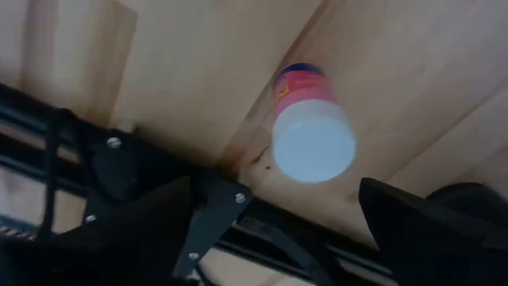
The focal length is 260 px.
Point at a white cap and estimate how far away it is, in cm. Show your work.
Position in the image: (313, 125)
Opposite edges: (313, 99), (313, 182)
Apparent size = 182 - 99 = 83 px
Physical size: about 4.0 cm
Depth = focal length * physical size / apparent size = 260 * 4.0 / 83 = 12.5 cm
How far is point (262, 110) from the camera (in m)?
0.20
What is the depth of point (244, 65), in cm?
17.7
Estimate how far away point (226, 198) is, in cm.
21.8
